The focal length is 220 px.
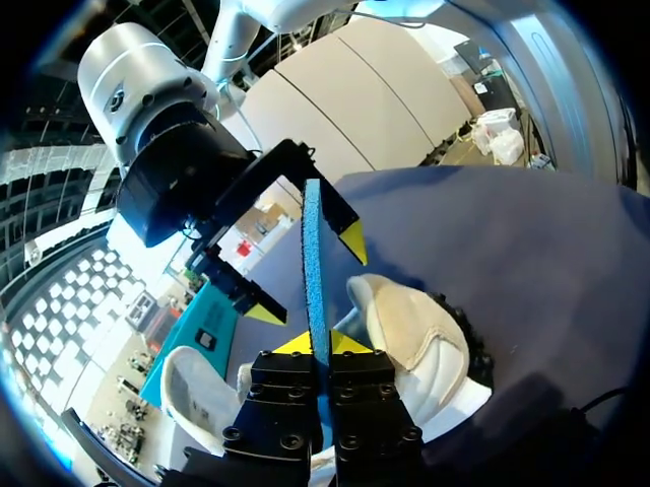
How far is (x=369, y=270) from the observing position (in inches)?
12.34

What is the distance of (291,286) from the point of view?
1.565ft

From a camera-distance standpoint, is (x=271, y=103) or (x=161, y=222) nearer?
(x=161, y=222)

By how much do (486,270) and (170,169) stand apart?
24.5cm

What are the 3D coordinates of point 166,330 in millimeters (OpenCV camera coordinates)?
(-2256, 1173, 2306)

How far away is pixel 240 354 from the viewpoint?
41.2cm

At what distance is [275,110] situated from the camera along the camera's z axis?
174.0cm

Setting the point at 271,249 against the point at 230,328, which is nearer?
the point at 230,328

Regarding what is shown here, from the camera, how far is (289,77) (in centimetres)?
159.6

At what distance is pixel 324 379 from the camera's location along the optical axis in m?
0.081

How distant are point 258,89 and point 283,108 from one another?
344 mm

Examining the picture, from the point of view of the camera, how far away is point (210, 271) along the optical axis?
0.160 m

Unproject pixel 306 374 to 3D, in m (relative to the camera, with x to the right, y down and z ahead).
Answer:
(-0.007, 0.048, 0.072)

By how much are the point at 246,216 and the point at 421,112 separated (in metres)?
2.185

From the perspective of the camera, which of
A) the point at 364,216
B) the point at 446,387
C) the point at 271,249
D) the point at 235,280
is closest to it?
the point at 446,387

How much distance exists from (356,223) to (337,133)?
209.0cm

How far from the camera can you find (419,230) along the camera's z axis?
0.937 feet

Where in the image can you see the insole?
(312, 255)
